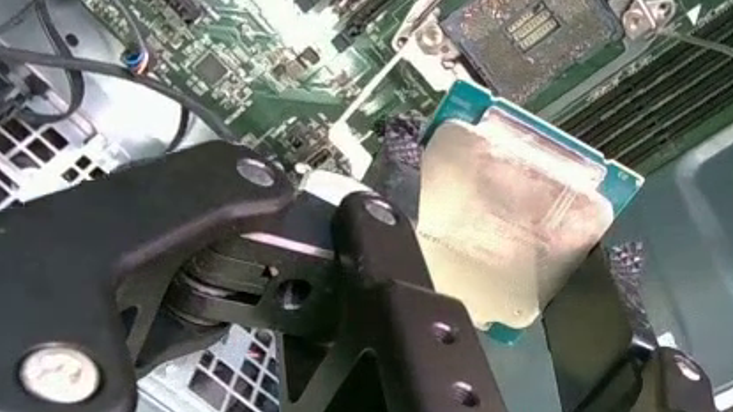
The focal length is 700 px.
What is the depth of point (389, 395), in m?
0.080
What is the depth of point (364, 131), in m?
0.323
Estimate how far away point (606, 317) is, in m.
0.137
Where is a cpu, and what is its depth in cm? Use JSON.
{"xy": [513, 220], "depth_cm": 14.6}
